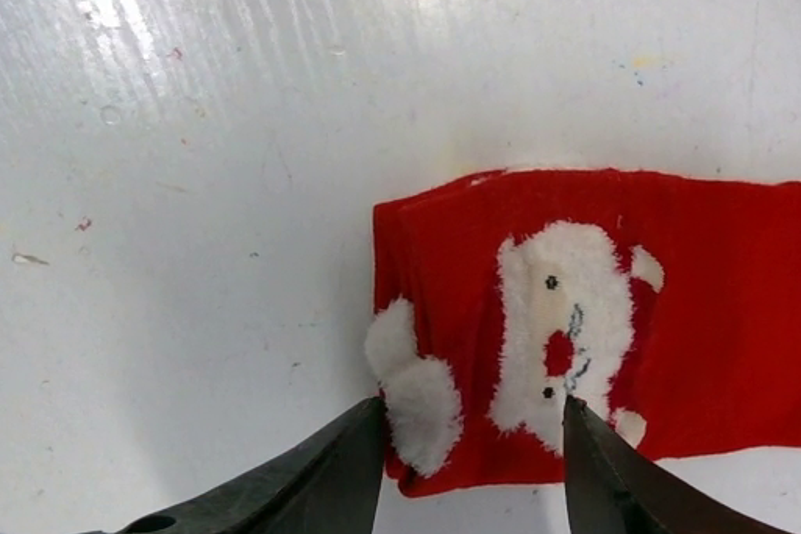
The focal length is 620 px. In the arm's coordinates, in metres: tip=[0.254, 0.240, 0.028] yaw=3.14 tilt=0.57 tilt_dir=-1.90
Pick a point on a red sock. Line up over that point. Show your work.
Red sock: pixel (722, 317)
Going straight down, the gripper lands at: (471, 413)
Offset right in the picture ~ 0.067 m
Offset up in the picture ~ 0.019 m
Picture right, in the arm's axes = (cos(yaw), sin(yaw)) = (cos(3.14), sin(3.14)) = (-1.000, 0.002)
Picture up, in the arm's axes = (-sin(yaw), cos(yaw)) = (-0.002, -1.000)
Move = offset right * picture right + offset up * picture up = 0.067 * (-1.000, 0.002) + 0.019 * (-0.002, -1.000) = (-0.067, -0.019) m
New position = tip + move = (0.254, 0.240) + (-0.067, -0.019) = (0.187, 0.221) m
Distance to move = sqrt((-0.067)**2 + (-0.019)**2) = 0.070 m
Lined up already (within 0.02 m)? 0.070 >= 0.02, so no
